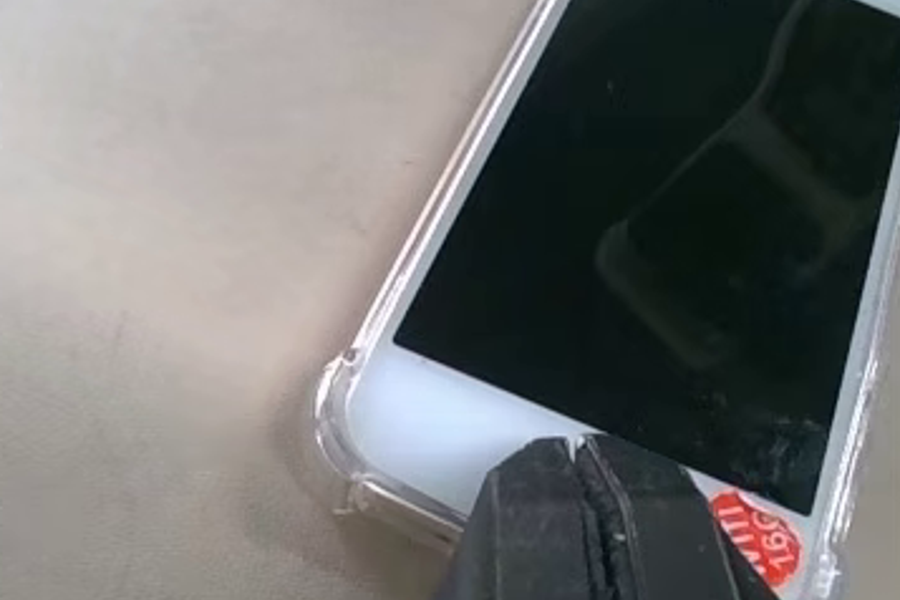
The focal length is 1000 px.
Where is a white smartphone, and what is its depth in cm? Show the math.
Position in the image: (646, 260)
Edge pixels: (450, 167), (891, 273)
Size in the image = √((891 − 450)² + (273 − 167)²) = 454 px
Real size ≈ 5.6 cm
Distance from the camera = focal length × real size ÷ size in the image = 1000 × 5.6 ÷ 454 = 12.3 cm
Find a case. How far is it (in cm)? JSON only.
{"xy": [354, 482], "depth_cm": 10.2}
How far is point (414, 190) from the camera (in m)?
0.121
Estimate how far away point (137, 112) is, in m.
0.120
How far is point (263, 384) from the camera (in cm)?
10.8
